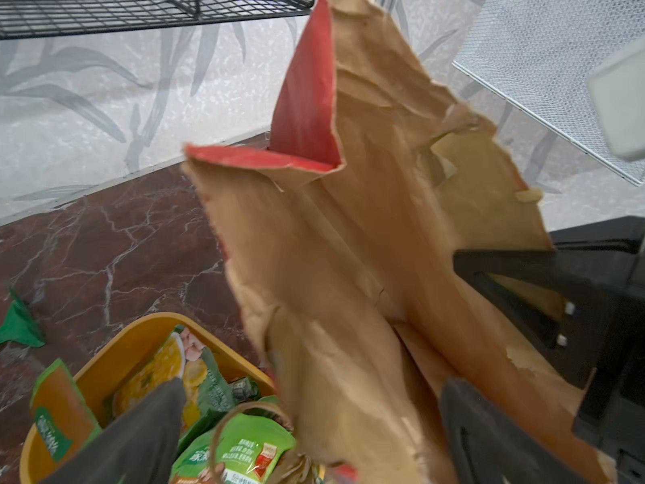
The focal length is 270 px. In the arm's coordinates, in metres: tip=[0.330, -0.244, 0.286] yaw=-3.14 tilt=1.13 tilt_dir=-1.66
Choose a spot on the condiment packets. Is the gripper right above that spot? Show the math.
Condiment packets: pixel (243, 448)
Going straight down, the gripper lands at: (268, 435)
Error right in the picture ≈ -0.021 m
Error up in the picture ≈ -0.010 m
Picture right, in the arm's axes = (cos(yaw), sin(yaw)) = (cos(-3.14), sin(-3.14)) = (-1.000, -0.002)
Picture up, in the arm's axes = (-sin(yaw), cos(yaw)) = (0.002, -1.000)
Move = error right × picture right + error up × picture up = -0.021 × (-1.000, -0.002) + (-0.010) × (0.002, -1.000) = (0.021, 0.010) m
Goal = tip + move = (0.330, -0.244) + (0.021, 0.010) = (0.351, -0.234) m
Length of the move = √(0.021² + 0.010²) = 0.023 m
Lined up (within 0.02 m)? 0.023 ≥ 0.02, so no
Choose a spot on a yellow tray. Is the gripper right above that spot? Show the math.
Yellow tray: pixel (123, 356)
Going straight down, the gripper lands at: (268, 435)
Error right in the picture ≈ -0.158 m
Error up in the picture ≈ 0.065 m
Picture right, in the arm's axes = (cos(yaw), sin(yaw)) = (cos(-3.14), sin(-3.14)) = (-1.000, -0.002)
Picture up, in the arm's axes = (-sin(yaw), cos(yaw)) = (0.002, -1.000)
Move = error right × picture right + error up × picture up = -0.158 × (-1.000, -0.002) + 0.065 × (0.002, -1.000) = (0.158, -0.065) m
Goal = tip + move = (0.330, -0.244) + (0.158, -0.065) = (0.488, -0.309) m
Length of the move = √(0.158² + (-0.065)²) = 0.171 m
Lined up (within 0.02 m)? 0.171 ≥ 0.02, so no
